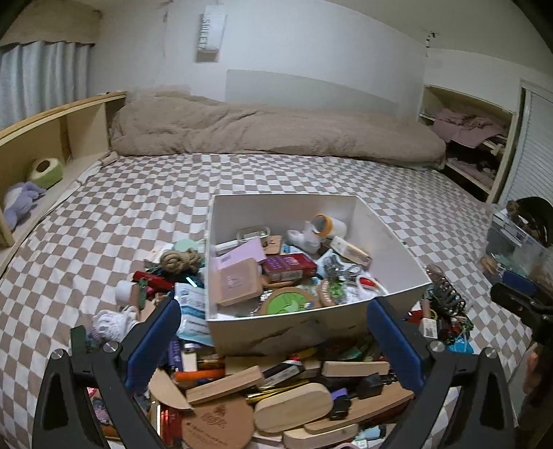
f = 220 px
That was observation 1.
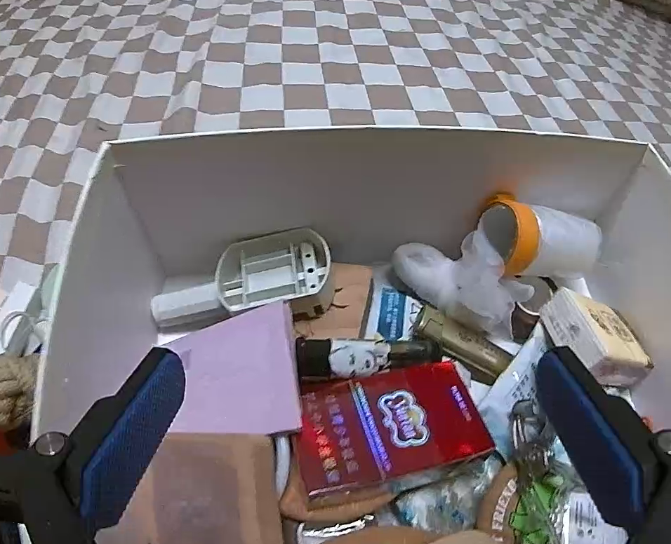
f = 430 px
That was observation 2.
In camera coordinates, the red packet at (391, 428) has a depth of 184mm.
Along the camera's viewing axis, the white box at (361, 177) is 209mm out.
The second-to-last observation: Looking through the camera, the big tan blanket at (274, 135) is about 990mm away.
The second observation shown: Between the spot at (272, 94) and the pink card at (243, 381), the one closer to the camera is the pink card at (243, 381).
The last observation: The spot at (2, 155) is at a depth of 306mm.
